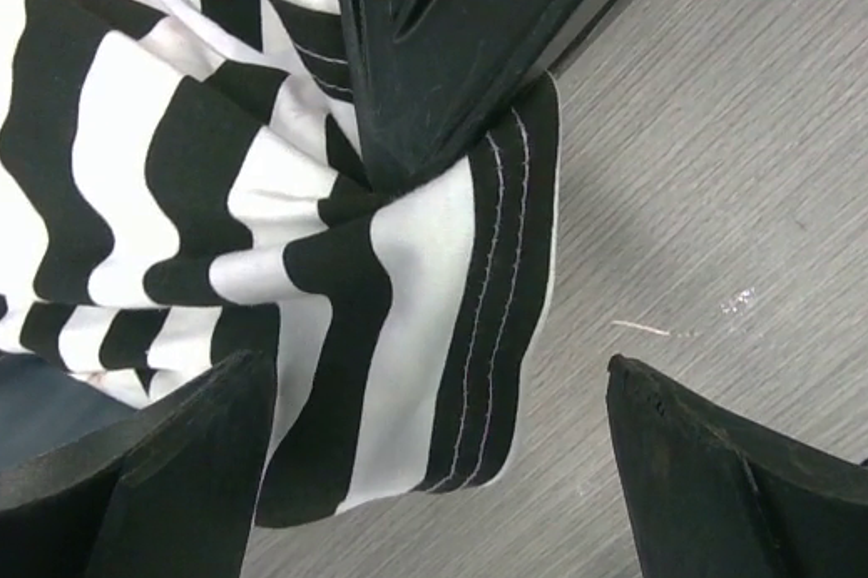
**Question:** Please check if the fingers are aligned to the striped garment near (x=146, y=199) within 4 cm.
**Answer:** Nope.

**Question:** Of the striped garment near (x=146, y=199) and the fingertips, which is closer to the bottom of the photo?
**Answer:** The fingertips.

